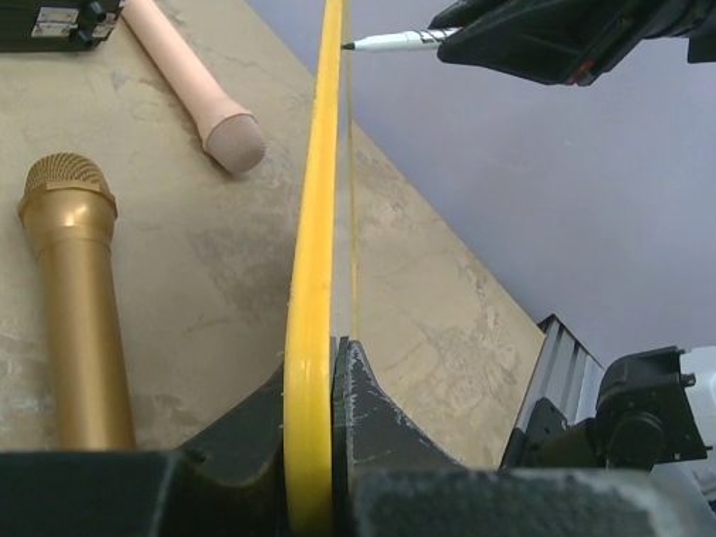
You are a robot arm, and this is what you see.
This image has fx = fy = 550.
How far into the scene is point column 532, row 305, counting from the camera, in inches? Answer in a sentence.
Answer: From where the picture was taken, point column 532, row 305 is about 29.3 inches away.
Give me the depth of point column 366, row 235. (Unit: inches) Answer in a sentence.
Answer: The estimated depth of point column 366, row 235 from the camera is 22.0 inches.
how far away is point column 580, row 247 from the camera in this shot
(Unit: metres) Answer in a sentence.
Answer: Point column 580, row 247 has a depth from the camera of 0.697 metres.
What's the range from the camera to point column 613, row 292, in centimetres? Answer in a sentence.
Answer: Point column 613, row 292 has a depth from the camera of 69.7 centimetres.
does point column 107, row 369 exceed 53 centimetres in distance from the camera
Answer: No
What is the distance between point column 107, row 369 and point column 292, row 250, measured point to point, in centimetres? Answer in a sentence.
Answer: The distance of point column 107, row 369 from point column 292, row 250 is about 22.1 centimetres.
